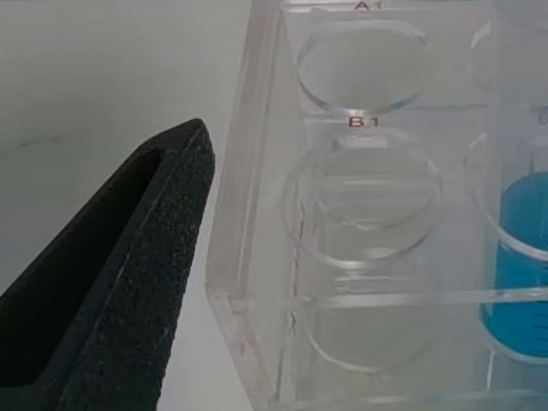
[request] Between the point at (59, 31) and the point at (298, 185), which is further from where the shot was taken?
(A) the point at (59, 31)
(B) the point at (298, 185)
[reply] A
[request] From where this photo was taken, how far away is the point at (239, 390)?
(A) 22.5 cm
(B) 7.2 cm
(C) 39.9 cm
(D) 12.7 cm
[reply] A
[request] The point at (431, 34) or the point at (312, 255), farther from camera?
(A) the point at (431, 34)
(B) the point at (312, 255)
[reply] A
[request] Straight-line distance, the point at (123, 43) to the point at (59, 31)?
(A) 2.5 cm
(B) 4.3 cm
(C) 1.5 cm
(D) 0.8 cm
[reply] A
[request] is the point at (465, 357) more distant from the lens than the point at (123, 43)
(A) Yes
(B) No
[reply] B
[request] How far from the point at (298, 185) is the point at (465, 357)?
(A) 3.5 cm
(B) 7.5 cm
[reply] B
